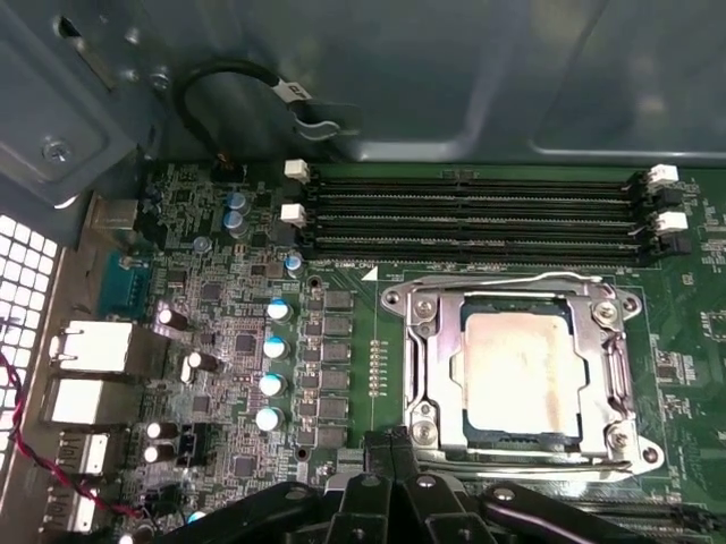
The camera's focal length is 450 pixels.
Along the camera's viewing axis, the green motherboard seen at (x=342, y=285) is 18 centimeters out.
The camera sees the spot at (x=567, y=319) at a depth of 17 centimeters.
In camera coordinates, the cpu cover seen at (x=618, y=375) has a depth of 16 centimeters.
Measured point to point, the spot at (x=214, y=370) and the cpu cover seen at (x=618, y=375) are 15 centimeters apart.
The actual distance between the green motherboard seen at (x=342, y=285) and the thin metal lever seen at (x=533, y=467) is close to 10 centimeters.
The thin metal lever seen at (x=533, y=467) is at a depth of 16 centimeters.
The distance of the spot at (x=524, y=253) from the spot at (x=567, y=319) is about 3 centimeters.
